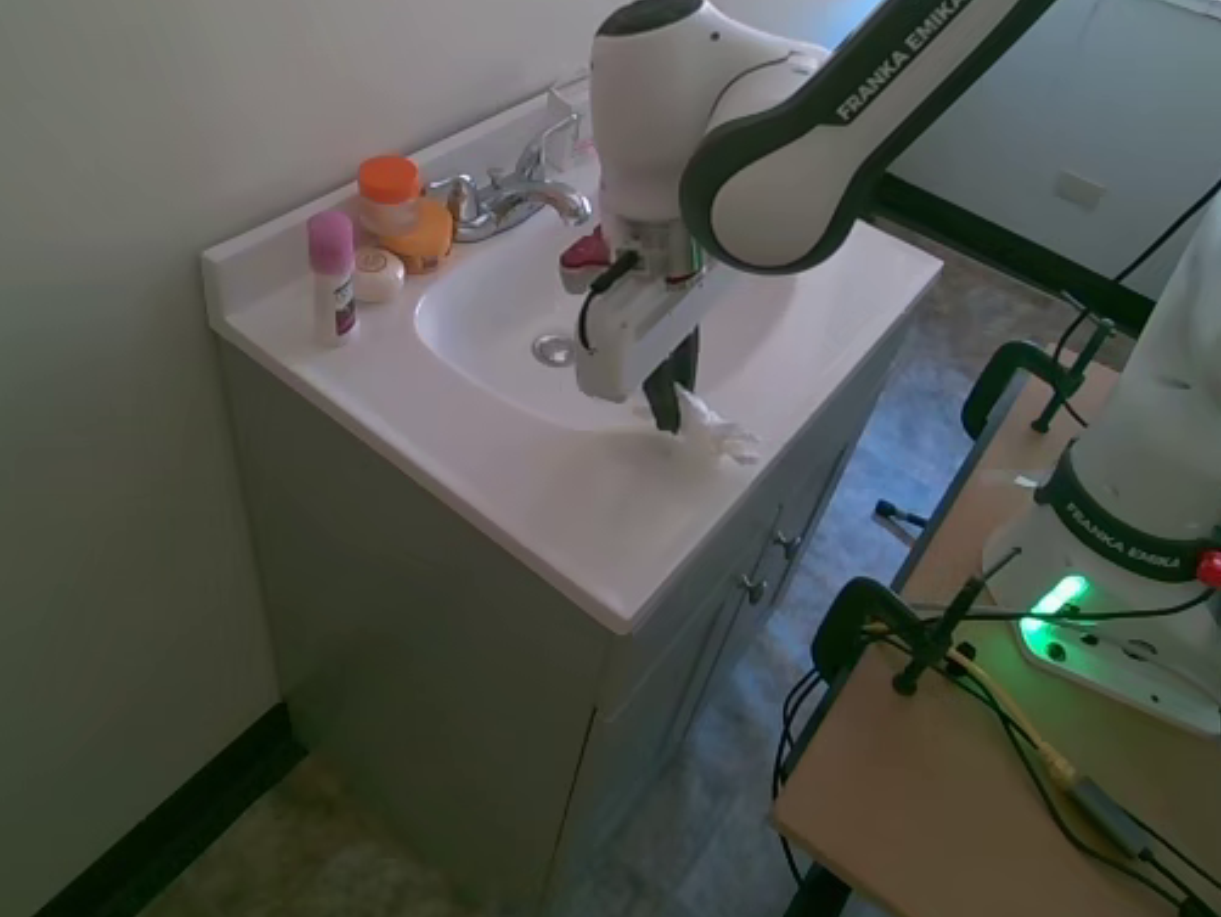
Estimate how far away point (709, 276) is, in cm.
74.5
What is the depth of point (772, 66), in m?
0.59
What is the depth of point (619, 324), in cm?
65.3
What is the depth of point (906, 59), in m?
0.48
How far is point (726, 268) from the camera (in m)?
0.77
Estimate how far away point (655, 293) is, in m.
0.68
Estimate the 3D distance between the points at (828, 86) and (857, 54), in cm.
2.1
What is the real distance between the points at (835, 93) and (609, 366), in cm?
25.2
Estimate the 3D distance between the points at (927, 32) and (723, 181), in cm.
12.6
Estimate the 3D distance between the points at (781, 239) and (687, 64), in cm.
13.5
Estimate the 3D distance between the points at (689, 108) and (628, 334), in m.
0.16
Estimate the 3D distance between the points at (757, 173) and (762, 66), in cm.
11.0
